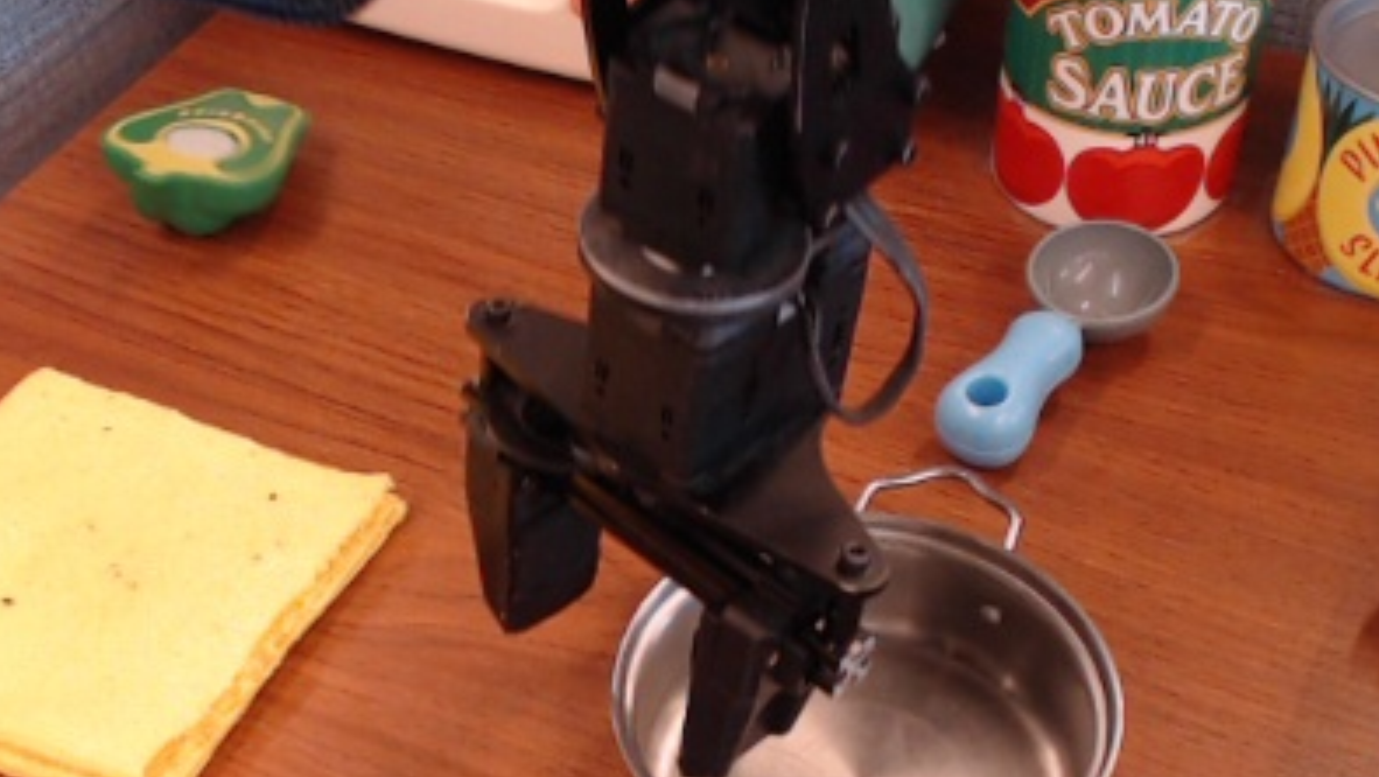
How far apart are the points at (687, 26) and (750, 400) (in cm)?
6.9
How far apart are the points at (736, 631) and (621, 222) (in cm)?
7.7
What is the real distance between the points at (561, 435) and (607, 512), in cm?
1.8
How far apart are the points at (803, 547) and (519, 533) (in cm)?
7.5
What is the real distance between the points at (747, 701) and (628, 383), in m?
0.063
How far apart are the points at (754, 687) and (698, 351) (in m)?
0.066
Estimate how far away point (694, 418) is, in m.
0.371
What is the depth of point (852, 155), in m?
0.348
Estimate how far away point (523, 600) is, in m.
0.442
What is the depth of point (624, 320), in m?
0.371
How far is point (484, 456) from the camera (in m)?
0.417
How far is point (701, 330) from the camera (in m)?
0.358
